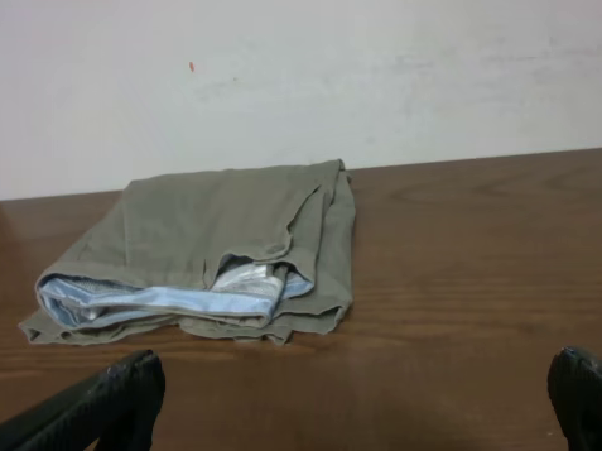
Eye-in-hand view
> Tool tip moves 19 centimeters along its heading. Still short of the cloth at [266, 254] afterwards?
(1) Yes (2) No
(1) Yes
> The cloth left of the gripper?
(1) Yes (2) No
(1) Yes
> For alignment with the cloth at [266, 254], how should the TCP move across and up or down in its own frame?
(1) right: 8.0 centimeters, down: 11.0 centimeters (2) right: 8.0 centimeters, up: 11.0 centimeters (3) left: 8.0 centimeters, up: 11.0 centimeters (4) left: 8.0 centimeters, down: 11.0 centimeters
(4) left: 8.0 centimeters, down: 11.0 centimeters
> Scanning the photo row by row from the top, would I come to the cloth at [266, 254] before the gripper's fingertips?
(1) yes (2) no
(1) yes
